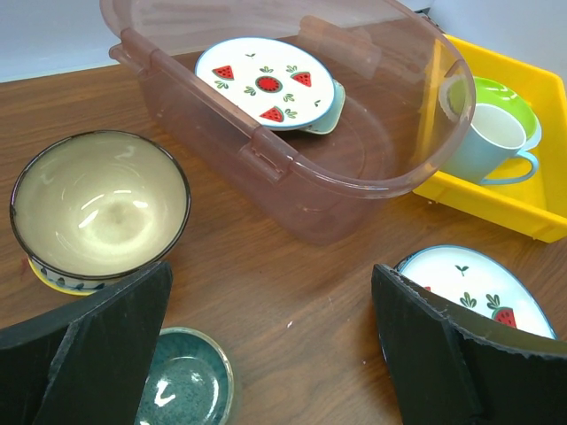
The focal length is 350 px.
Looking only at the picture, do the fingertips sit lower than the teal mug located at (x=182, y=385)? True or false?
false

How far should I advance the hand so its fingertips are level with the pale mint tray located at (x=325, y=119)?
about 361 mm

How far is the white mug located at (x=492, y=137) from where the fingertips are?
about 433 mm

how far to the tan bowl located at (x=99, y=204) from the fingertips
about 233 mm

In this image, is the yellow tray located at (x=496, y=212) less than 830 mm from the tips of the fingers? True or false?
true

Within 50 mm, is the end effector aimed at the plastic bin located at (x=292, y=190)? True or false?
false

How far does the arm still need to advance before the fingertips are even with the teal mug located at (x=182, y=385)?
about 11 mm

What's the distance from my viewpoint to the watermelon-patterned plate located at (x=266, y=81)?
about 517 mm

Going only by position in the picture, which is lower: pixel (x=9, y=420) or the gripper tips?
pixel (x=9, y=420)

